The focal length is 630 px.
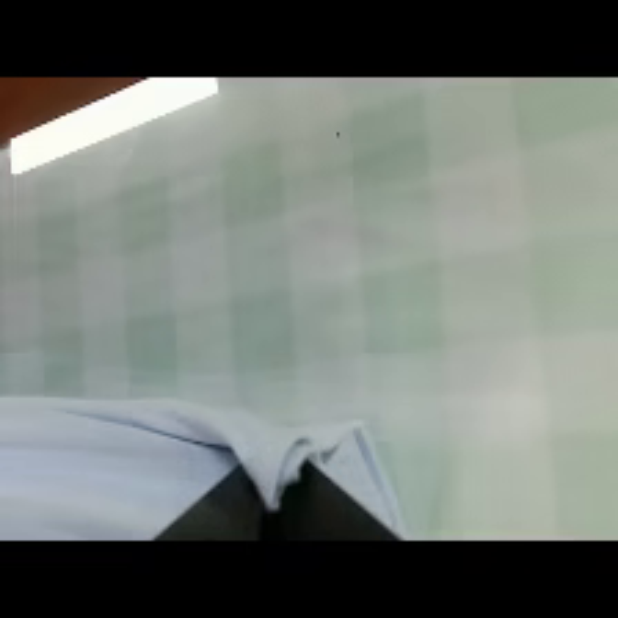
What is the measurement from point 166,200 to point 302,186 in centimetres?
9.1

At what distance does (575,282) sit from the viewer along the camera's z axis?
26.6cm

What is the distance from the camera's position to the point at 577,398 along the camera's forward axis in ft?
0.860

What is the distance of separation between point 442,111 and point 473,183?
3.9cm

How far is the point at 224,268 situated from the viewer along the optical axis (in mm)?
356

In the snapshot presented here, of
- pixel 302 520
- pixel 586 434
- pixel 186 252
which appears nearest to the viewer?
pixel 302 520

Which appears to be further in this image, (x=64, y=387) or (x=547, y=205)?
(x=64, y=387)

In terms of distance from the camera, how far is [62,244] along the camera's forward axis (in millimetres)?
421

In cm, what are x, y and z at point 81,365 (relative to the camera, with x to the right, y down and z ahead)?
(-12.0, 1.4, 40.7)

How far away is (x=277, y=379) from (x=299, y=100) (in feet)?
0.487

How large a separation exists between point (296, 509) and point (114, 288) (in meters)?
0.272

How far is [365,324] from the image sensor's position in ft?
1.025

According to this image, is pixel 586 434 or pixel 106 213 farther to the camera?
pixel 106 213

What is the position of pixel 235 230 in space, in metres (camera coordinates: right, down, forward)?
(-0.018, -0.063, 0.354)

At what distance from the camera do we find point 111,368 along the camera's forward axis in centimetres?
39.5

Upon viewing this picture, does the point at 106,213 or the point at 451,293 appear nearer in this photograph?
the point at 451,293

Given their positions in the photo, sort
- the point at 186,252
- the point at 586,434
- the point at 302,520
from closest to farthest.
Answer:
the point at 302,520
the point at 586,434
the point at 186,252

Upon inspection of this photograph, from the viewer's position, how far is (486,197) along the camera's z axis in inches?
11.29

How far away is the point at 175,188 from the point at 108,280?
7.3cm

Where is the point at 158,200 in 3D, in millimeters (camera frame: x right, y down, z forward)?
(-66, -87, 382)

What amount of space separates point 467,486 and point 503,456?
2.2 cm

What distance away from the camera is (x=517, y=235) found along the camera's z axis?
279mm

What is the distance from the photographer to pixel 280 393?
0.335m
